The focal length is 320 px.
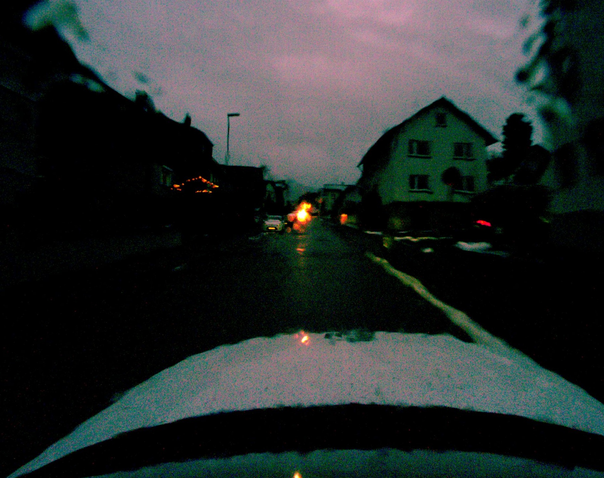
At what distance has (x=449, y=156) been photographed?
2563 centimetres

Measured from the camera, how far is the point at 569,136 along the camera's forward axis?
28.1ft

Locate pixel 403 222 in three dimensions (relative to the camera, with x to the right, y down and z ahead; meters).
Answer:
(8.41, -1.30, 25.53)

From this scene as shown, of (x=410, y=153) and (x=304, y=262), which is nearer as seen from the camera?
(x=304, y=262)

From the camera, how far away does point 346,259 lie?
11.1 meters

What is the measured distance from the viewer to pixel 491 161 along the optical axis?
25290mm

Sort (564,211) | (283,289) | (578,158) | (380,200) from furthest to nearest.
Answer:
(380,200), (564,211), (578,158), (283,289)

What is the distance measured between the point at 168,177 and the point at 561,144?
977 inches

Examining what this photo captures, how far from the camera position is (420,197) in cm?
2560

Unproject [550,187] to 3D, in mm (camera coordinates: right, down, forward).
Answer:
(9084, -1811, 10427)

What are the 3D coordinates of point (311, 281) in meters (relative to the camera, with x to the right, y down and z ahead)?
(0.24, 1.00, 7.83)

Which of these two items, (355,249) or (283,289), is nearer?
(283,289)

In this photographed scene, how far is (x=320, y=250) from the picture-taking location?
1393cm

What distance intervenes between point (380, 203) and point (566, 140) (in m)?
17.6

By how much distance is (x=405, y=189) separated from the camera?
25518mm

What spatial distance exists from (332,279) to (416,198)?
2024cm

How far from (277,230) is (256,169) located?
21.1 metres

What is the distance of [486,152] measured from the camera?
25.6 meters

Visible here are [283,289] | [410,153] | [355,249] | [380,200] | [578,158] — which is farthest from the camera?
[380,200]

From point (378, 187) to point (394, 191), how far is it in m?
5.27

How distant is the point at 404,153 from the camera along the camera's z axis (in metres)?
25.5

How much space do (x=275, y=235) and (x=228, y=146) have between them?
849cm

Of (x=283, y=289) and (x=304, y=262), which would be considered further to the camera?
(x=304, y=262)
